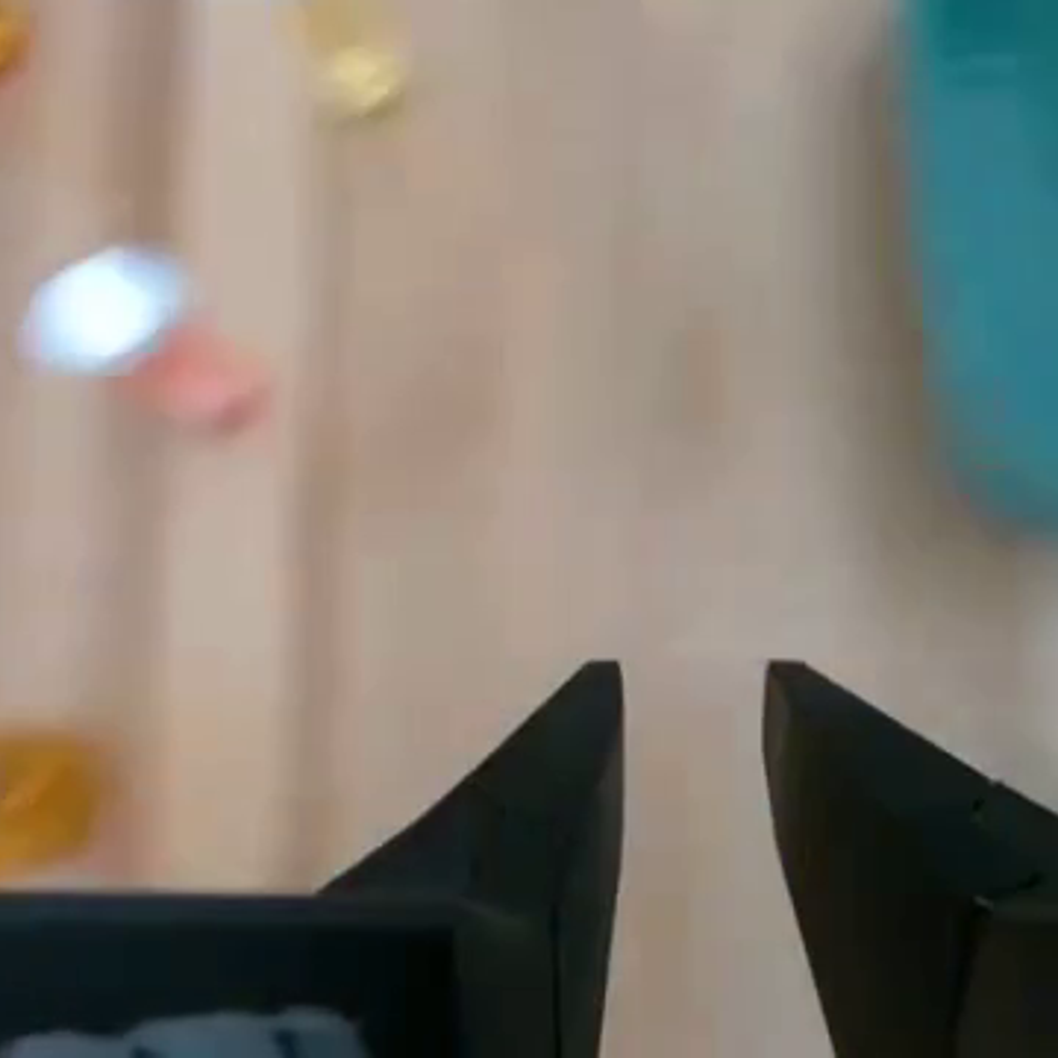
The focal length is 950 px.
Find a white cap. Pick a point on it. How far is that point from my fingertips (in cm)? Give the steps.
Where the fingertips would meet: at (690, 695), depth ≈ 10.9 cm
White cap: at (113, 304), depth ≈ 20.9 cm
Forward = object depth − fingertip depth = 20.9 − 10.9 = 10.0 cm
Right of the fingertips ≈ -11.8 cm
Down from the fingertips ≈ -6.9 cm
Straight-line distance = √(forward² + right² + down²) = √(10.0² + (-11.8)² + (-6.9)²) = 16.9 cm
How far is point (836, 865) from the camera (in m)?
0.081
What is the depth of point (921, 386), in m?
0.258
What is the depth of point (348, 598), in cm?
25.6
